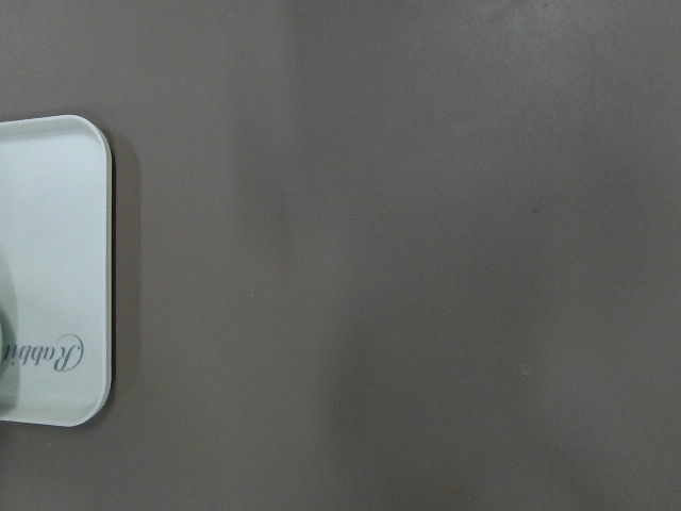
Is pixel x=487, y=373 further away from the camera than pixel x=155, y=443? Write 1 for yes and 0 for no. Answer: 0
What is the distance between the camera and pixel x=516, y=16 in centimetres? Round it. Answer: 29
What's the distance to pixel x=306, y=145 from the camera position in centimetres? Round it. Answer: 32
